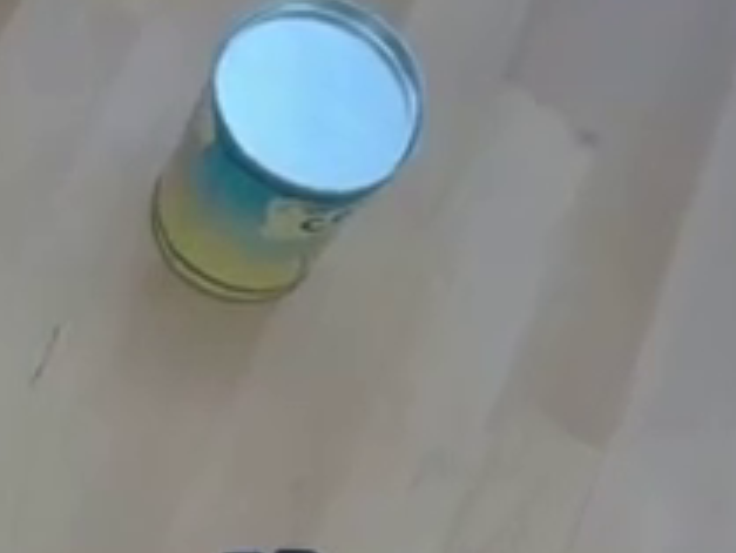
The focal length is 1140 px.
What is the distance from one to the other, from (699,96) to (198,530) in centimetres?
30.2

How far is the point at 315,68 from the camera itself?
0.37 meters

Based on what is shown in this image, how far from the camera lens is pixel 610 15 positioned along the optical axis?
0.55m

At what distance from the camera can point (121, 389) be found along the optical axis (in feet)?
1.32

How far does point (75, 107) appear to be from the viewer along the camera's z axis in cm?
43.5

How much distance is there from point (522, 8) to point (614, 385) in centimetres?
17.0

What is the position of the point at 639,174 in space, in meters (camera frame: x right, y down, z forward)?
(0.110, -0.041, 0.519)

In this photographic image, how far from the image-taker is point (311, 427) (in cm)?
42.3

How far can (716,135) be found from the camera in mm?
542

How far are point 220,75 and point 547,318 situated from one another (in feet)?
0.61

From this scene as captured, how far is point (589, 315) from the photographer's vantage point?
485 mm

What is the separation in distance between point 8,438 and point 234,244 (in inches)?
4.06

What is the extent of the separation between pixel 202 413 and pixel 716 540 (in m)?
0.21

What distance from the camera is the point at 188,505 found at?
39.6 cm

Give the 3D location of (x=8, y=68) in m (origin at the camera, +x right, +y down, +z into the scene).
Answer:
(-0.138, -0.080, 0.431)

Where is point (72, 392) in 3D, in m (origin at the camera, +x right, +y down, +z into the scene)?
(-0.106, 0.041, 0.395)

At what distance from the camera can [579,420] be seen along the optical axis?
0.47m
